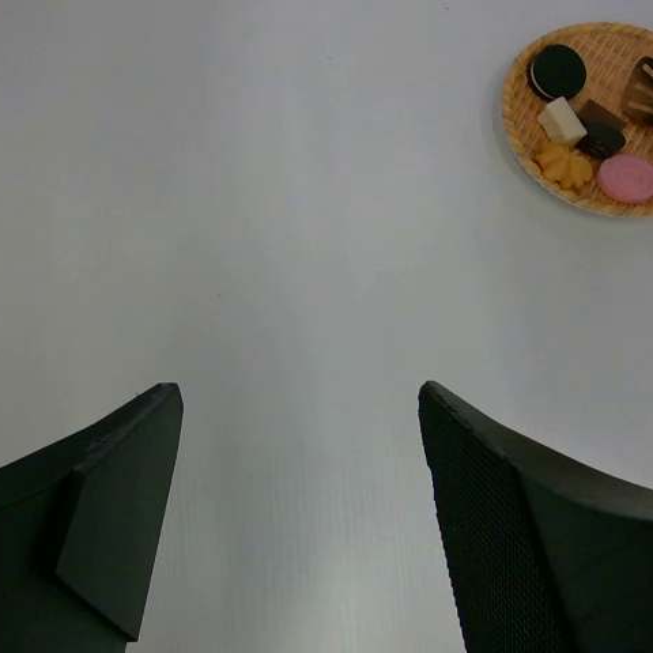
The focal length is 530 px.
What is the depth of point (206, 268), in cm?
40.7
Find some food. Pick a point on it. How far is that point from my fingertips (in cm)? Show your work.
Where the fingertips would meet: pixel (296, 395), depth ≈ 14.9 cm
Food: pixel (565, 166), depth ≈ 39.3 cm
Ahead = object depth − fingertip depth = 39.3 − 14.9 = 24.4 cm
Right of the fingertips ≈ 20.3 cm
Down from the fingertips ≈ -13.9 cm
Total distance = √(ahead² + right² + down²) = √(24.4² + 20.3² + (-13.9)²) = 34.7 cm
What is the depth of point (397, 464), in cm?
36.8
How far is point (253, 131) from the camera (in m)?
0.44
